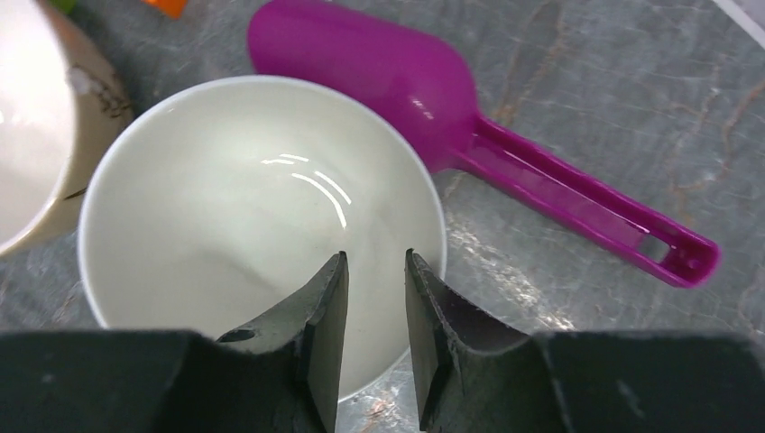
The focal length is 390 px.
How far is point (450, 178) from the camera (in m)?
0.192
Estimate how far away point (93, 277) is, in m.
0.140
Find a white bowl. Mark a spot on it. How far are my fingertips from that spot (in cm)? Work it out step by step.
Where the fingertips would meet: pixel (376, 261), depth ≈ 15.0 cm
White bowl: pixel (259, 178), depth ≈ 17.6 cm
Ahead = object depth - fingertip depth = 17.6 - 15.0 = 2.6 cm
Right of the fingertips ≈ -5.3 cm
Down from the fingertips ≈ -3.5 cm
Distance = √(ahead² + right² + down²) = √(2.6² + (-5.3)² + (-3.5)²) = 6.9 cm
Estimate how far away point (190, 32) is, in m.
0.197
